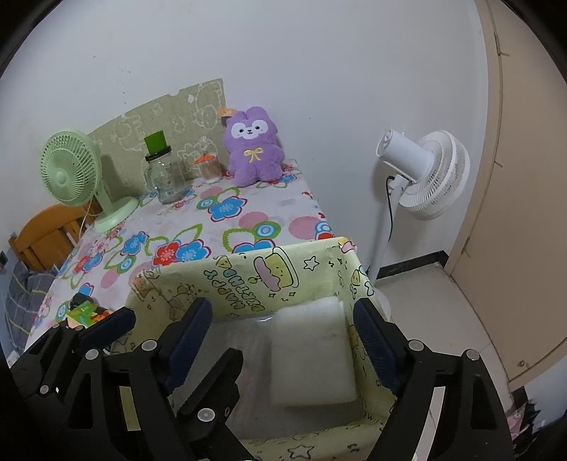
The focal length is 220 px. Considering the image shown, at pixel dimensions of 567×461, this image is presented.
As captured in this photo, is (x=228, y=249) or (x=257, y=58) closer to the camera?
(x=228, y=249)

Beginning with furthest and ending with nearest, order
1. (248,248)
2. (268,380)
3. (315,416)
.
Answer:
1. (248,248)
2. (268,380)
3. (315,416)

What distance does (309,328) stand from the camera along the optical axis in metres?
0.18

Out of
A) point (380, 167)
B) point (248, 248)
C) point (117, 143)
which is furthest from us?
point (380, 167)

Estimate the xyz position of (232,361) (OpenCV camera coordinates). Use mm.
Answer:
(-25, 59, 96)

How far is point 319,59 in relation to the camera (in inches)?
17.42

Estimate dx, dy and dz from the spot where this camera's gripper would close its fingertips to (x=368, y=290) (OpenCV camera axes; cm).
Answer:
(5.6, -0.6, 0.5)

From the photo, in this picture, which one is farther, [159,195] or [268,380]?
[159,195]

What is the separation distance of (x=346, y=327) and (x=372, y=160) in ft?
2.15

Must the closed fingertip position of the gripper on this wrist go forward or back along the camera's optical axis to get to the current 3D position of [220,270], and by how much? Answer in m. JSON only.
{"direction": "forward", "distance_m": 0.048}

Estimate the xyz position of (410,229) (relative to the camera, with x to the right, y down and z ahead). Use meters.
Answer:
(0.610, -0.067, 0.911)

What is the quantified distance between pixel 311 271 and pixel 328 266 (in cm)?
1.6

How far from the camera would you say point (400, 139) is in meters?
0.46

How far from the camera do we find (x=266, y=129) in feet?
1.59

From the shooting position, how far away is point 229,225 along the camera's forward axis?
1.277 feet

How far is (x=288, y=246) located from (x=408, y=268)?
119.7 centimetres

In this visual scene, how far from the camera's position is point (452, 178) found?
39.6 centimetres

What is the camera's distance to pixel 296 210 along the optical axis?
1.307 feet

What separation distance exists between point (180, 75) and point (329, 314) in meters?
0.66

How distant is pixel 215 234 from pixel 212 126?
362 millimetres

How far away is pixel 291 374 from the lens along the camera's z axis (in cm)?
16.1

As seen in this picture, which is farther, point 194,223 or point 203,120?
point 203,120

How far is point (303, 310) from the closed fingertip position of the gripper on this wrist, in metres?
0.08

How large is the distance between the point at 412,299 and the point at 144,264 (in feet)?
3.84

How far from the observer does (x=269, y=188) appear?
0.48 metres

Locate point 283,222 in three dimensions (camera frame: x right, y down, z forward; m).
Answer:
(0.002, -0.036, 0.375)

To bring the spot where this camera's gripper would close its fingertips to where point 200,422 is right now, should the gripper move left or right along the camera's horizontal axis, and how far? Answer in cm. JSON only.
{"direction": "left", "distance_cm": 3.1}
